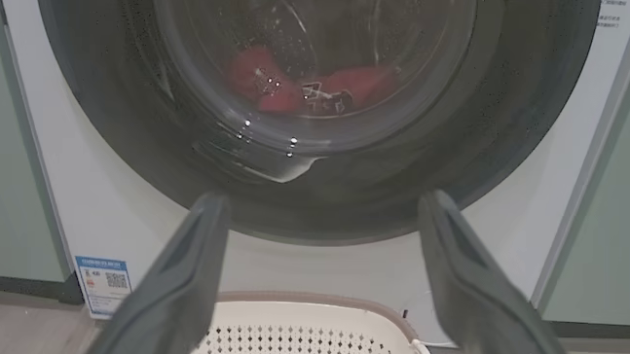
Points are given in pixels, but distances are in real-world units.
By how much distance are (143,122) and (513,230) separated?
0.447 m

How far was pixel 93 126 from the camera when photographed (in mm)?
549

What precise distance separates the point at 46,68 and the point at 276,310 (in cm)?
38.5

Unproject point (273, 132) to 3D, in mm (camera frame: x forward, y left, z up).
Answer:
(561, 48, 52)

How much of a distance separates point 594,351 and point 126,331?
86.2 centimetres

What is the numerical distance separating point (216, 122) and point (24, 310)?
0.520 meters

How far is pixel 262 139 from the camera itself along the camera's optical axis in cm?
55.5

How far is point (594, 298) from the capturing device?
64.4 cm

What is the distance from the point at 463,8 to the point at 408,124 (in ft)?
0.438

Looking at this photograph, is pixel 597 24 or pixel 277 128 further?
pixel 277 128

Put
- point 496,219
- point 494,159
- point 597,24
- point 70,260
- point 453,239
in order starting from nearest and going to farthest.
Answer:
point 453,239, point 597,24, point 494,159, point 496,219, point 70,260

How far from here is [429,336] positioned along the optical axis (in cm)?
69.1

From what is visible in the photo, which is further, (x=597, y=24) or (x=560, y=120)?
(x=560, y=120)

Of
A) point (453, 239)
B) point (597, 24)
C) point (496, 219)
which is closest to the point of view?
point (453, 239)

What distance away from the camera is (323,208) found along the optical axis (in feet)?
1.777

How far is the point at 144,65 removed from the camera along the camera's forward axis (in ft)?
1.614

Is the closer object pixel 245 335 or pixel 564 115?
pixel 564 115

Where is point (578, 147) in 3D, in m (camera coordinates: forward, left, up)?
(0.509, -0.291, 0.033)

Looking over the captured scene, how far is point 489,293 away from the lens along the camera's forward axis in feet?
0.247

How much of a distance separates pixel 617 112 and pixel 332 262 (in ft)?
1.239

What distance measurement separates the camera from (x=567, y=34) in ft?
1.355

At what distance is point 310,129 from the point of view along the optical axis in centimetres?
57.4

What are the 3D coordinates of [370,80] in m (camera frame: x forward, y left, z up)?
(0.540, -0.063, 0.110)
